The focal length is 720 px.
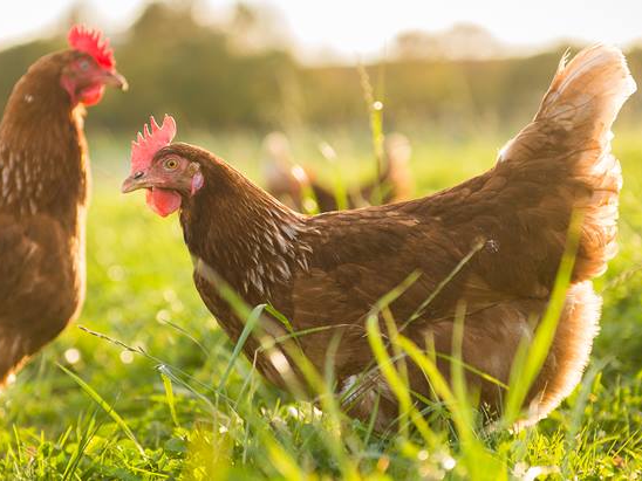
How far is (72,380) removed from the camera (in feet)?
12.1

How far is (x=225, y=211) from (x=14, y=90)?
1401 mm

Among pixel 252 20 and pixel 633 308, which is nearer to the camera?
pixel 633 308

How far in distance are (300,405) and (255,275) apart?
0.48 metres

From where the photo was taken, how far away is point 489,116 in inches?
316

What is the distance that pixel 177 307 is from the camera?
431 centimetres

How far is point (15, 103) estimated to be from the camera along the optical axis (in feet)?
10.3

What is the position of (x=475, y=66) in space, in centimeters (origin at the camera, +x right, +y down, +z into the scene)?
(338, -387, 1639)

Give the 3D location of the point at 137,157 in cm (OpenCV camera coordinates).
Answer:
(-66, -30, 256)

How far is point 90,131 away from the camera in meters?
21.0

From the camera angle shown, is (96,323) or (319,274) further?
(96,323)

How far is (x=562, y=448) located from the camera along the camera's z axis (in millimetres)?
2213

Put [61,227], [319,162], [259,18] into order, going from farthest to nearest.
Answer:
[259,18] > [319,162] > [61,227]

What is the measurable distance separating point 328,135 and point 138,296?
23.4 ft

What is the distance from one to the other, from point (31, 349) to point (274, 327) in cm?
131

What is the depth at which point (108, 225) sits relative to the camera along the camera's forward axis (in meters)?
7.69

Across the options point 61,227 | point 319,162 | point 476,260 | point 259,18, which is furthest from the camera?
point 259,18

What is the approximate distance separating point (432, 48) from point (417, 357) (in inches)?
329

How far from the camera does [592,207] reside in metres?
2.72

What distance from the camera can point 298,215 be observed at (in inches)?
104

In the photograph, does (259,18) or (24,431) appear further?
(259,18)

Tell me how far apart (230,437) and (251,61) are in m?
20.9

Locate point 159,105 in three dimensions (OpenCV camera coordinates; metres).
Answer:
(-4.76, -3.98, 20.93)
